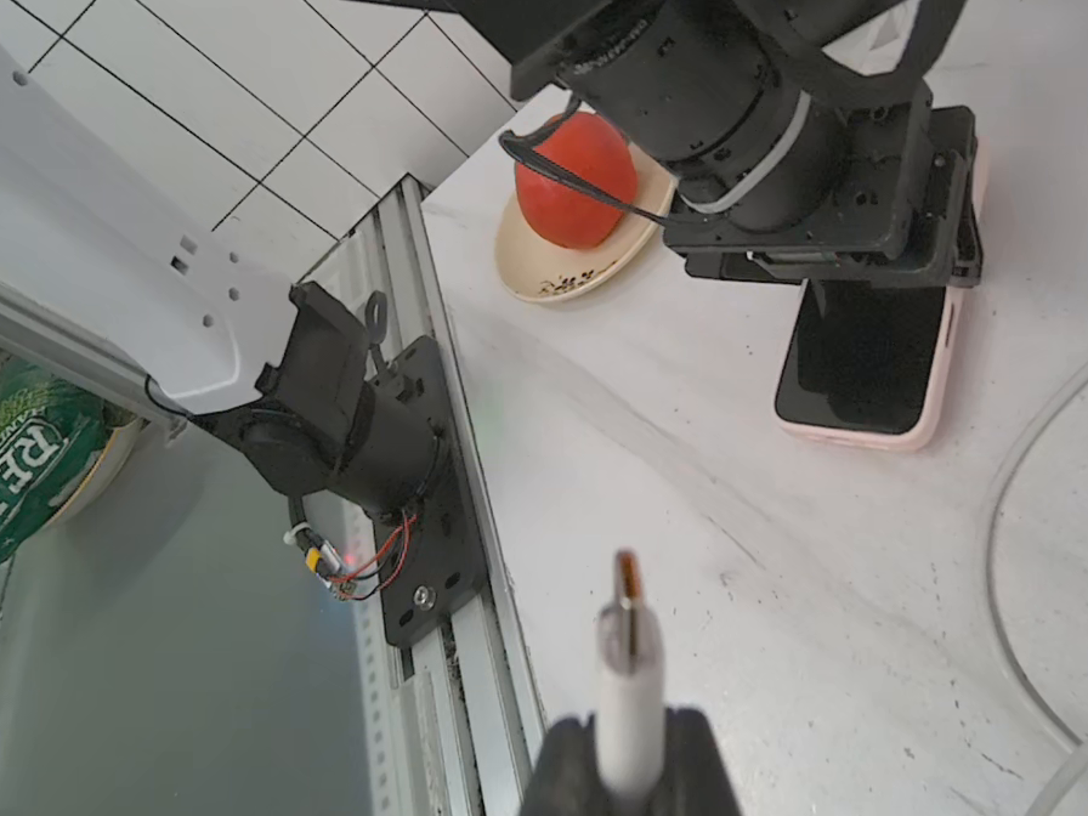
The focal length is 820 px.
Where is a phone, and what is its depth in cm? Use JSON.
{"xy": [871, 360], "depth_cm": 36.9}
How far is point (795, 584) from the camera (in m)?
0.356
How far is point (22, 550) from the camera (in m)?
0.836
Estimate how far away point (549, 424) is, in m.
0.496
